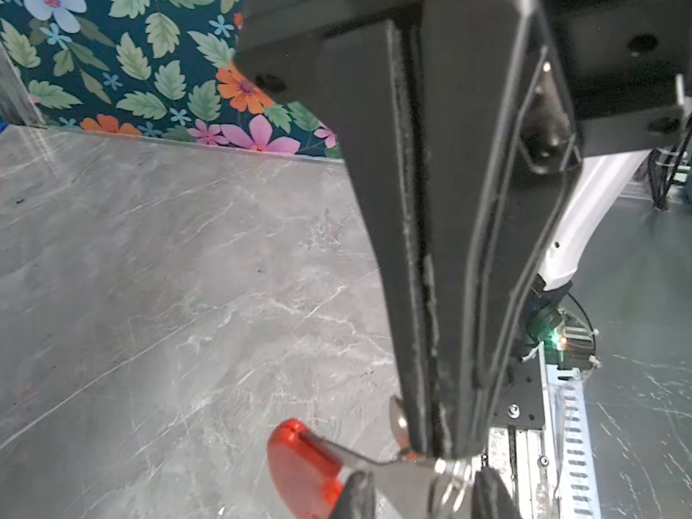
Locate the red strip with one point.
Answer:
[301, 484]

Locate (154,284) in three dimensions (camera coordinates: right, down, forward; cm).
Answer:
(-22.3, 2.5, 64.8)

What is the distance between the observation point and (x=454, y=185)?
8.7 cm

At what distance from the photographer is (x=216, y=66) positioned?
2.473 ft

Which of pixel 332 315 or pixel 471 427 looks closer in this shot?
pixel 471 427

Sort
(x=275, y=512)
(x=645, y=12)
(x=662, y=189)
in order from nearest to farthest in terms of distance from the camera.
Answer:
(x=645, y=12)
(x=275, y=512)
(x=662, y=189)

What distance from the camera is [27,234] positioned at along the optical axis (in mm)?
700

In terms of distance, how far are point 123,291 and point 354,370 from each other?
29.2cm

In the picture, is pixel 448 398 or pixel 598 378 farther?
pixel 598 378

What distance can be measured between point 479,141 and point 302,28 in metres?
0.048

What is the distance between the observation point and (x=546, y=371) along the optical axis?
0.545 m

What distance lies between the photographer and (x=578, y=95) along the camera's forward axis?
113 mm

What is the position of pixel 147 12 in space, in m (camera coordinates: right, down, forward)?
(-0.267, -0.321, 0.709)

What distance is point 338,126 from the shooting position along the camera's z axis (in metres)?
0.102

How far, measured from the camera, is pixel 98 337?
2.006 ft

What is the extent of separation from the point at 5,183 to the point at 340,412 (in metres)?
0.561

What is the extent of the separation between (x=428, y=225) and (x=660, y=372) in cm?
58.9

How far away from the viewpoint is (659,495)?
0.472 m
